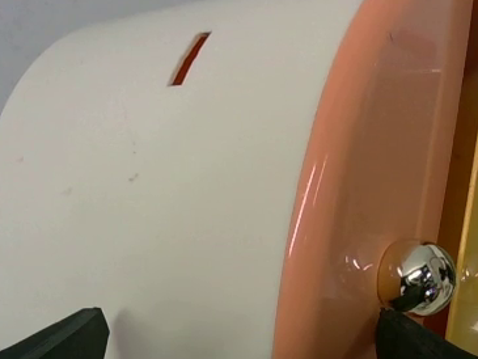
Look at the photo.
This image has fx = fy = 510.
The left/right displacement of the metal knob @ (415, 282) relative to the tool tip is 5.1 cm right.
